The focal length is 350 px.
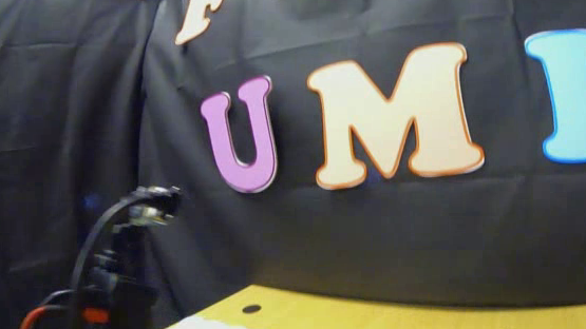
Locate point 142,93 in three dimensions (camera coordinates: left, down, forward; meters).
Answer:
(0.650, -0.335, 1.284)

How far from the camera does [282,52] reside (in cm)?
87.9

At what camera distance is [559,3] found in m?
0.499

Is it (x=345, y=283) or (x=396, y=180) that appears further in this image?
(x=345, y=283)

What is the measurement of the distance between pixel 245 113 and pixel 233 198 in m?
0.271

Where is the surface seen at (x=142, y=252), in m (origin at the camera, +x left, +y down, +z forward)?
(0.618, 0.348, 1.198)

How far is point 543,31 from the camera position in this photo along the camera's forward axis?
0.525 metres

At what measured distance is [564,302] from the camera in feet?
1.614

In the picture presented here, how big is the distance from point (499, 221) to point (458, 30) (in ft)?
1.611

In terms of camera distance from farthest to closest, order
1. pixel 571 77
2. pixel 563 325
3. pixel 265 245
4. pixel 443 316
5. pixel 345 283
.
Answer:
pixel 265 245 → pixel 345 283 → pixel 443 316 → pixel 571 77 → pixel 563 325

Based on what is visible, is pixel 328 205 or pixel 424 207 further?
pixel 328 205

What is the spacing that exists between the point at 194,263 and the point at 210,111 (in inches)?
22.56

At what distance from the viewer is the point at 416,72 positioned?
26.84 inches

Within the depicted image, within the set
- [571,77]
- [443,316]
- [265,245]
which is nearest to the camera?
[571,77]

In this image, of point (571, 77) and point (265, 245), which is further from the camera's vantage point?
point (265, 245)

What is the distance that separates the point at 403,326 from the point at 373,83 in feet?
2.015

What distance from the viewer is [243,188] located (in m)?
0.937

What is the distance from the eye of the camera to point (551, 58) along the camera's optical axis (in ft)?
1.686

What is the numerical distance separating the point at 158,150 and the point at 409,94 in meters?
0.910

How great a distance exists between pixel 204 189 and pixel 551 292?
1.001 m

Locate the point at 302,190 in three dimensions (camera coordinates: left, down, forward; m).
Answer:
(-0.023, 0.071, 0.836)

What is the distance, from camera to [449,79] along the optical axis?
0.641 m

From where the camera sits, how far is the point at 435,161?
650 millimetres
